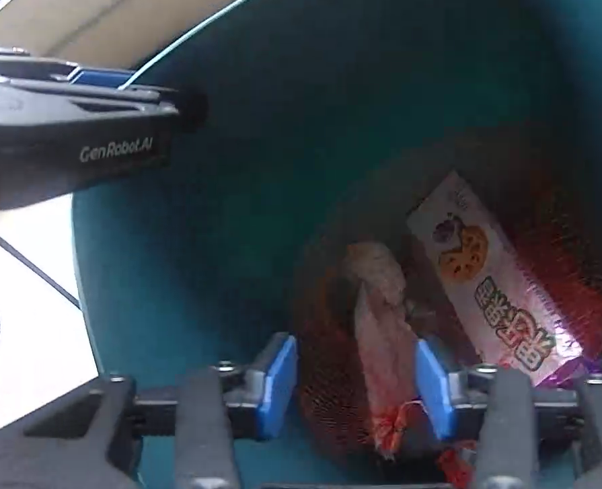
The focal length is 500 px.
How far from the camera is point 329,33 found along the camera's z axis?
199 millimetres

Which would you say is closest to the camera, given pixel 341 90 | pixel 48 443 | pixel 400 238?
pixel 48 443

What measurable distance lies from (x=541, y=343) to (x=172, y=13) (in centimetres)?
60.3

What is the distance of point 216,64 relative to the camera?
18.9cm

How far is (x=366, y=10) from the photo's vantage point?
195 mm

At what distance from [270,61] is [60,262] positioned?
0.491m

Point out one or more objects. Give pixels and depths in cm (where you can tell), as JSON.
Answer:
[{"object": "crumpled pale wrapper", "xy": [383, 309]}, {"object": "pink snack box", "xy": [496, 296], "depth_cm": 25.8}, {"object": "red net bag", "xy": [335, 377]}]

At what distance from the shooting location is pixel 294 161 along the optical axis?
0.834 feet

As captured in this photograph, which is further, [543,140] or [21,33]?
[21,33]

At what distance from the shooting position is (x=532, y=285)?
0.242 metres

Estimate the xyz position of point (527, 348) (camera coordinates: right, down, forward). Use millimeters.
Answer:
(113, 54, 229)

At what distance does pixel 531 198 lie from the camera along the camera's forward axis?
0.284 m

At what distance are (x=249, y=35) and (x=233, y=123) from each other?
0.044 metres

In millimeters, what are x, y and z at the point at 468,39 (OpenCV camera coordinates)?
(80, -100, 218)

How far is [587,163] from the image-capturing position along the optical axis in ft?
0.773

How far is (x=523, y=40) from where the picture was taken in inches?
8.26

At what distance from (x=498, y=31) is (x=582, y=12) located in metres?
0.051

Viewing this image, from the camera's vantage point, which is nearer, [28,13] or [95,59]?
[28,13]
